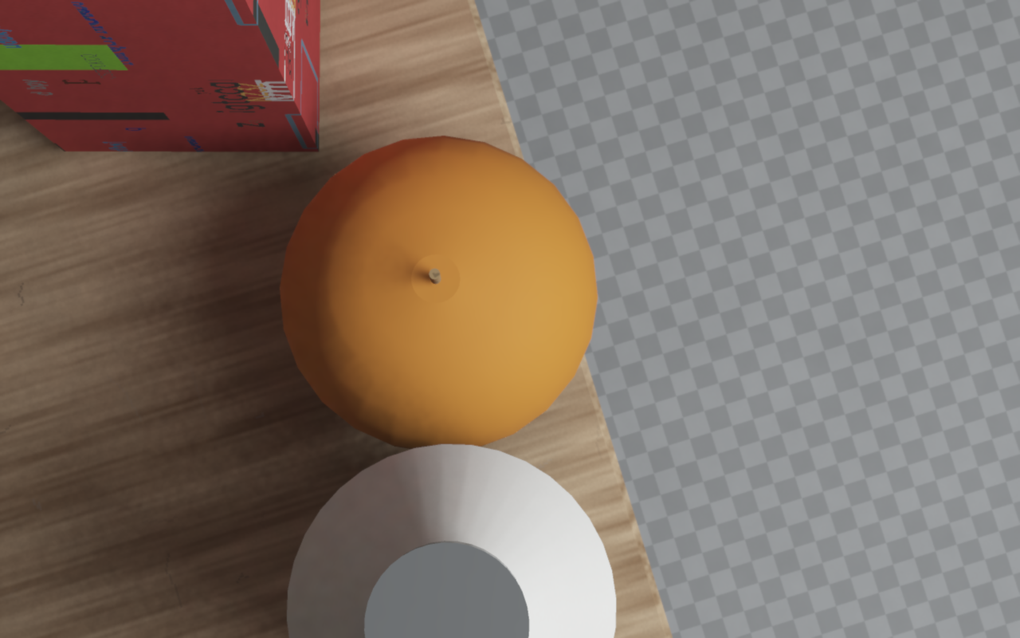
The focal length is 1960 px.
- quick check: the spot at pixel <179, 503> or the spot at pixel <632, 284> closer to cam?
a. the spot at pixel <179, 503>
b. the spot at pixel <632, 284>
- a. the spot at pixel <179, 503>
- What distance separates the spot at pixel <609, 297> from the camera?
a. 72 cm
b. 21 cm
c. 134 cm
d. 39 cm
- c. 134 cm
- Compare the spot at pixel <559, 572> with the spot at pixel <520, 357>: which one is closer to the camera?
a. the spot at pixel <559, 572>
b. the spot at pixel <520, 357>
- a. the spot at pixel <559, 572>
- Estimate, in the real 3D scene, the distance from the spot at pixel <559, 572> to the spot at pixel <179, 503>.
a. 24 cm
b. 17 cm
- b. 17 cm
